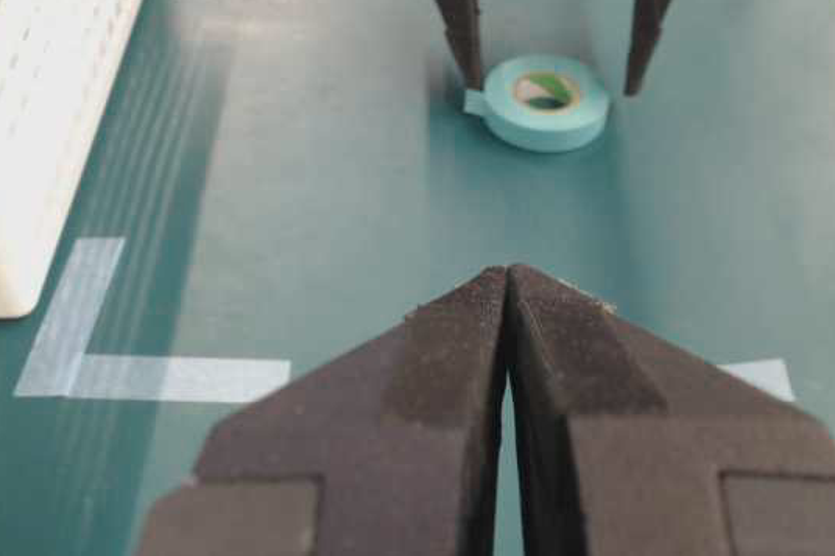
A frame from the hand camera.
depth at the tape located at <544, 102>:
0.438 m
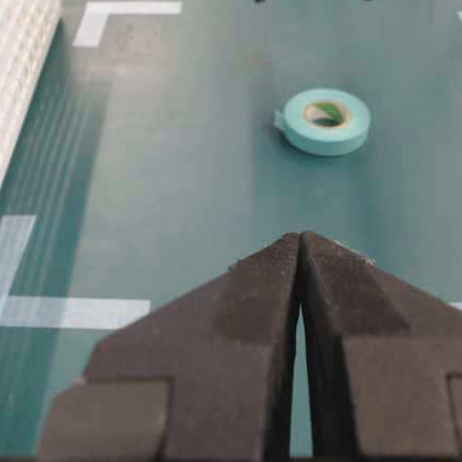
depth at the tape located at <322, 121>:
0.440 m
